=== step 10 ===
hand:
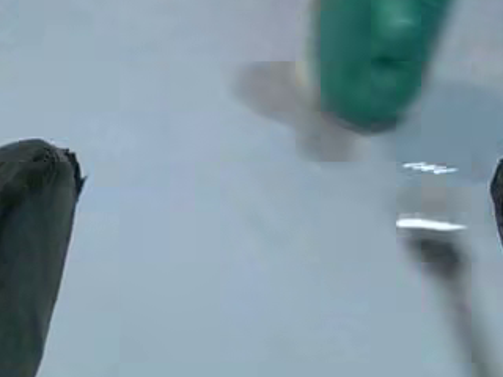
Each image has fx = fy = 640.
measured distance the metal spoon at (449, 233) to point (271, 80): 146mm.
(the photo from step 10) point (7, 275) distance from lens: 73mm.
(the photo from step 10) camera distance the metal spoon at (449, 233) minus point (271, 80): -92mm.
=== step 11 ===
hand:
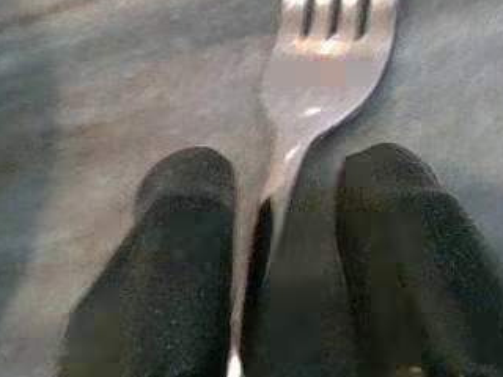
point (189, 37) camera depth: 124mm.
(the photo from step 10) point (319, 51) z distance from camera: 337mm.
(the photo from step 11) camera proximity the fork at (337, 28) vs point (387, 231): Point (387, 231).
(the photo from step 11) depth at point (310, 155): 106mm.
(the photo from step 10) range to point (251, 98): 366mm.
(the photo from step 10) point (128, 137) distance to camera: 317mm.
